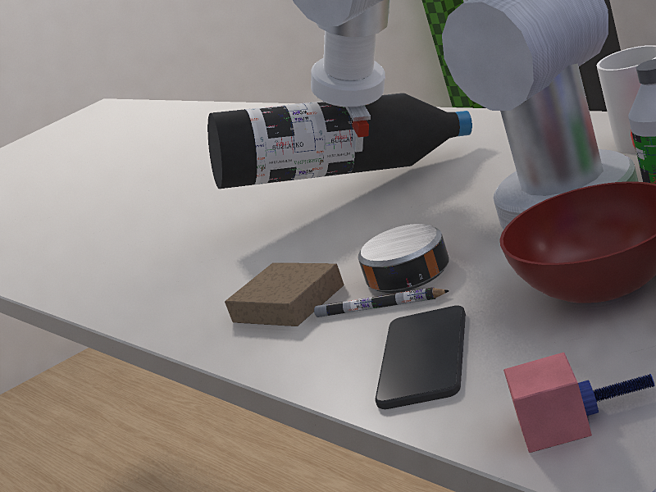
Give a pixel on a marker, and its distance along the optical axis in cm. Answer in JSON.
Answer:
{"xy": [378, 302], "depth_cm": 109.0}

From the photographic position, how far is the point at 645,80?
1038 millimetres

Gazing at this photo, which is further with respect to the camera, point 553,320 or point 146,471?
point 146,471

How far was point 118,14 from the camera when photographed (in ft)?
11.11

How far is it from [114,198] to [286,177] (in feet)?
1.49

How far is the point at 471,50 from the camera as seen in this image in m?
1.08

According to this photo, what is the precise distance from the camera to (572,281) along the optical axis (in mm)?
931

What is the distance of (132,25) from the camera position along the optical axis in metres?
3.41

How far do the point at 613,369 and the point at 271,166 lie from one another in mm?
557

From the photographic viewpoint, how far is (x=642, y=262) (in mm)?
921

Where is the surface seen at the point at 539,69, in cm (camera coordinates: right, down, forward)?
(19.0, -15.8, 104.2)

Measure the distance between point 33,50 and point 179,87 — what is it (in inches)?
18.06

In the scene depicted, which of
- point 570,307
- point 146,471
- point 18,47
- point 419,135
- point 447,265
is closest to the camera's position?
point 570,307

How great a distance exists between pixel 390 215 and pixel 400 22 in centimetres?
268.0

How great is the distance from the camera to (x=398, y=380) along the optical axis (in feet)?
3.09

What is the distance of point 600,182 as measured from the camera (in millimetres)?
1113

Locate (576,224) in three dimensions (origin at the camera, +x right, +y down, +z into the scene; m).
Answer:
(0.224, -0.020, 1.051)

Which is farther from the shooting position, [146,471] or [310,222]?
[146,471]

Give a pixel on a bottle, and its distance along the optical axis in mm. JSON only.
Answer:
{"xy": [325, 139], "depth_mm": 1327}
